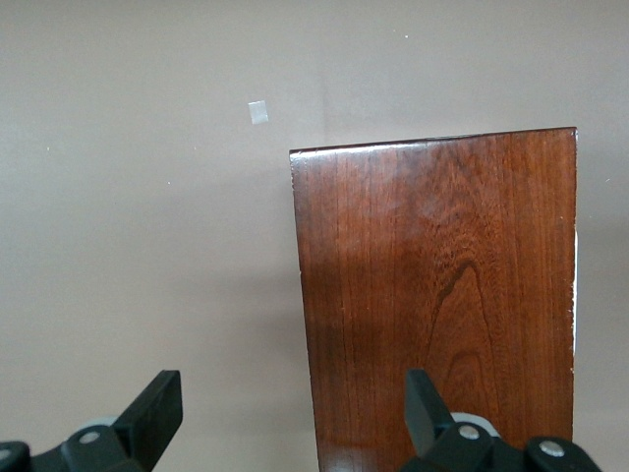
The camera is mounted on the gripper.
Please compute the straight-line distance between the spot at pixel (206, 392) and the spot at pixel (281, 337). Report lengths in inches. Just the number.
Answer:
6.0
Please compute the straight-line distance between the spot at pixel (34, 108) and the spot at pixel (592, 371). Report lengths in inches. Just the number.
Answer:
36.2
Please compute the straight-line distance between the spot at pixel (294, 127) and the spot at pixel (182, 38). Report lengths in inches. Just the number.
Answer:
7.8
What is the depth value of the spot at pixel (182, 38) (inches)? Just the number.
Answer:
20.7
I want to know how far the spot at pixel (294, 127) is from the camera. Report lengths in inches. Just the number.
Answer:
21.2
what is distance of the spot at pixel (281, 337) to the camera
Report lengths in inches. Just the number.
Answer:
23.1
what depth is the spot at pixel (171, 366) at
Report lengths in inches. Just the number.
Answer:
23.6
